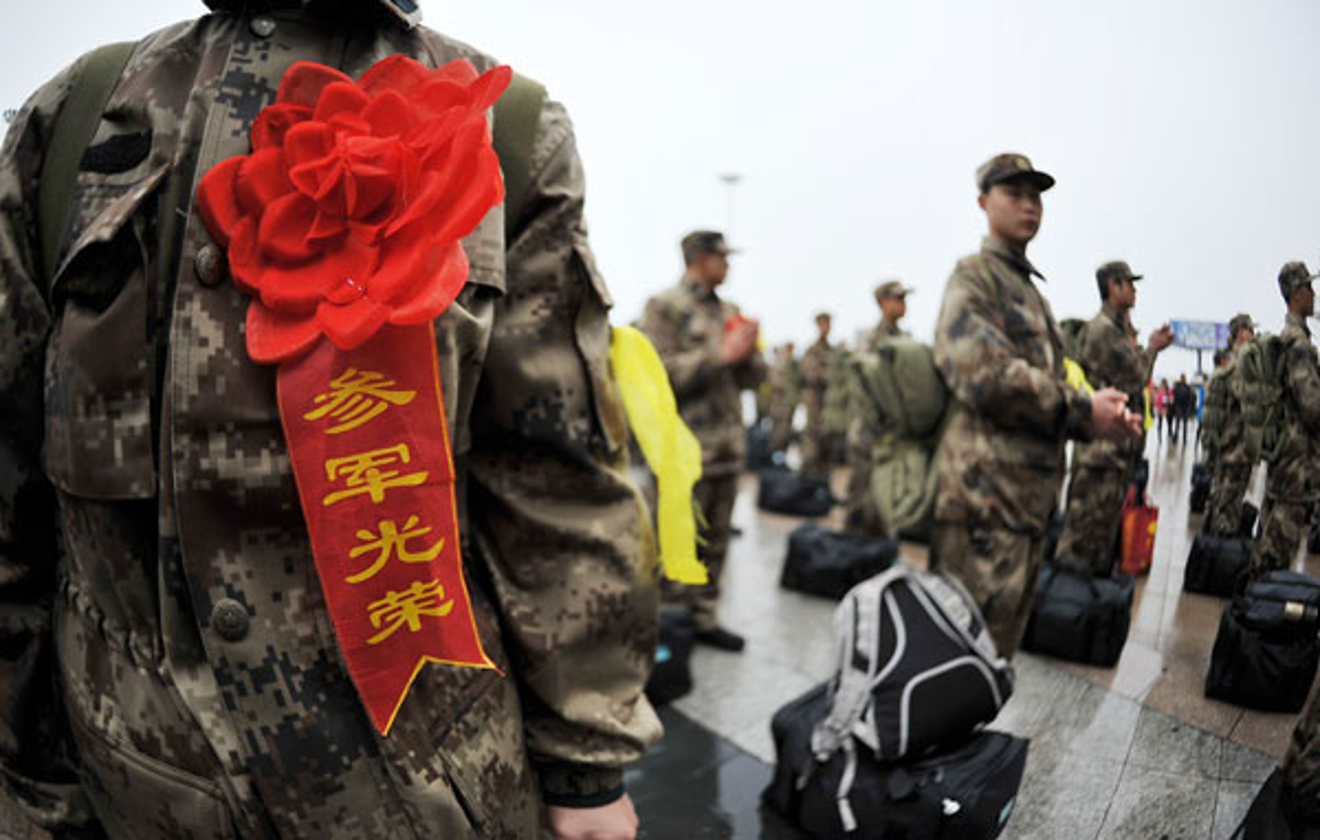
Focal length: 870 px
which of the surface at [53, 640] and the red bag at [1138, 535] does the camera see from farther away The red bag at [1138, 535]
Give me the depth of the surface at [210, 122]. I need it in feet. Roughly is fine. About 6 feet
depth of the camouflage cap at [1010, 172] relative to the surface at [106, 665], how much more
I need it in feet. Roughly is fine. About 4 feet
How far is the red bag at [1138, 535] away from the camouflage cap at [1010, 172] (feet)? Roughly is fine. About 4 feet
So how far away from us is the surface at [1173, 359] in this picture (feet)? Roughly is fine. About 9 feet
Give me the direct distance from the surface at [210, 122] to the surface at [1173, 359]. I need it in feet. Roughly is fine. About 9 feet
